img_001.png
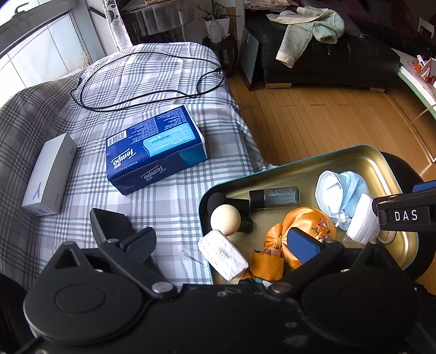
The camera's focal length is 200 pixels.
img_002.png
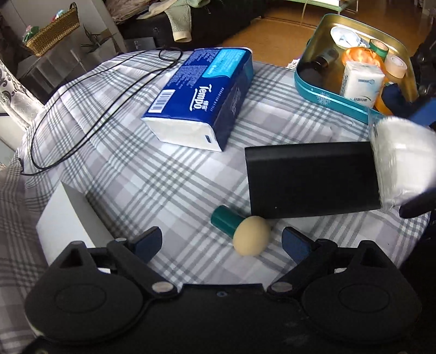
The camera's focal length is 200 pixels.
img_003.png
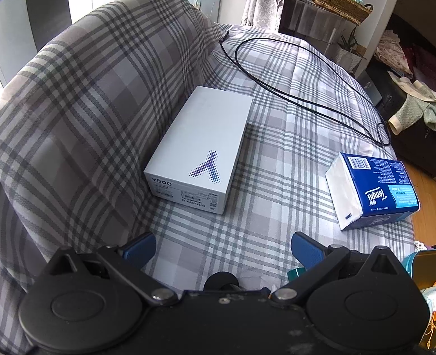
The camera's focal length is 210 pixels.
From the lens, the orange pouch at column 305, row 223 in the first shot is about 22 cm away.
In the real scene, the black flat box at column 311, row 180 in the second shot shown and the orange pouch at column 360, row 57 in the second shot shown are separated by 25 cm, point to point.
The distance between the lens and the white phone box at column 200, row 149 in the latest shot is 24 cm.
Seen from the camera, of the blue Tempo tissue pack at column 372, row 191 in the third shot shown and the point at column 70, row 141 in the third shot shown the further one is the blue Tempo tissue pack at column 372, row 191 in the third shot shown.
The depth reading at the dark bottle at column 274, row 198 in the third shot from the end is 26 cm.
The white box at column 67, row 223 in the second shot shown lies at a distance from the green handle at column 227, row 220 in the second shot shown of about 19 cm.
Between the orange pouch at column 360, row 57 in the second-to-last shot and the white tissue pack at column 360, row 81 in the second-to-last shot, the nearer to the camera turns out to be the white tissue pack.
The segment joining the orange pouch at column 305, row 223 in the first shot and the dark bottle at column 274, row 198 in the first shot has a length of 6 cm.
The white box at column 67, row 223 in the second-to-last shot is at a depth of 19 cm.
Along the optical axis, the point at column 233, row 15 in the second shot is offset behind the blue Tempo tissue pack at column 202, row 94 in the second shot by 79 cm.
